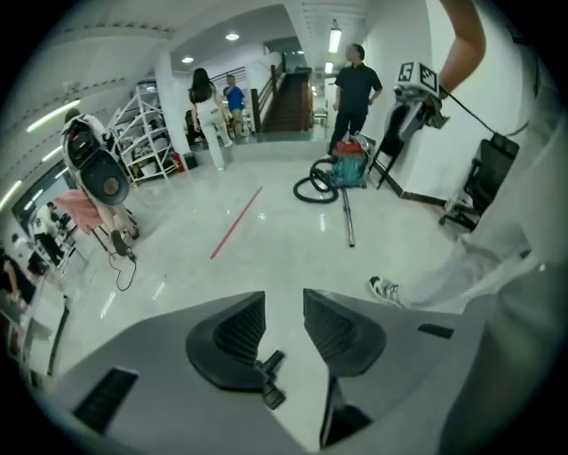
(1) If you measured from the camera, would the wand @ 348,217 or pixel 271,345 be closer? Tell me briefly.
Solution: Pixel 271,345 is the nearer one.
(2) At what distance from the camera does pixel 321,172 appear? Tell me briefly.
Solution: Maybe 3.5 ft.
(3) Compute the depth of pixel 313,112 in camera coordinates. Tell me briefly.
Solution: 13.4 ft or so.
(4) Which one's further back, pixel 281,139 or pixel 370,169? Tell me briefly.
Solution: Pixel 281,139 is more distant.
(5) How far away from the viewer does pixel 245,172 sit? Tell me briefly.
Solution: I'd say 5.8 ft.
